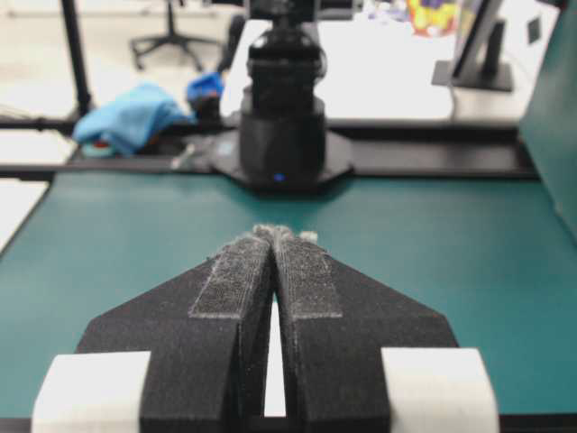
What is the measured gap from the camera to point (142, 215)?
28.97 inches

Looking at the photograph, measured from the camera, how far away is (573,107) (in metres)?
0.729

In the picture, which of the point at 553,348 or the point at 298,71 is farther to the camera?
the point at 298,71

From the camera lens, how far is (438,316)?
0.288 feet

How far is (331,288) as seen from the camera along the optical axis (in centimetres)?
10.2

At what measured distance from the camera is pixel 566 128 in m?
0.751

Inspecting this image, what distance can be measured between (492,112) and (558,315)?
0.622 metres

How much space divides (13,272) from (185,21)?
432.2 cm

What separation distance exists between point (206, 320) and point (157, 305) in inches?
0.42

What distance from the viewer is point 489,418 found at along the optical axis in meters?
0.073

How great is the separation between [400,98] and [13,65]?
10.445 feet

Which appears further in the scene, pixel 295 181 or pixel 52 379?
pixel 295 181

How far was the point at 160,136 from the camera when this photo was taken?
950 millimetres

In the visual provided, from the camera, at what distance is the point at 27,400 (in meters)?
0.479

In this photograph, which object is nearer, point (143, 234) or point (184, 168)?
point (143, 234)

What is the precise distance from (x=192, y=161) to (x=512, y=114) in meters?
0.641

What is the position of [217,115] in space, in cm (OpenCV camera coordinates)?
(-11.8, -19.2, 103.2)

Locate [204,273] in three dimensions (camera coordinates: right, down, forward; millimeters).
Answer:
(-15, 9, 112)

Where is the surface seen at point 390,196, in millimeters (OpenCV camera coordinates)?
(144, -39, 794)

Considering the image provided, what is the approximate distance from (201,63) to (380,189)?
322.3cm

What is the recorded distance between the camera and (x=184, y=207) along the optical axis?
75.4 cm

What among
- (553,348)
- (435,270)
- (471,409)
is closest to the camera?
(471,409)

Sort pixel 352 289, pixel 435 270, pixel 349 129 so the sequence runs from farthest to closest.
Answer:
pixel 349 129 → pixel 435 270 → pixel 352 289
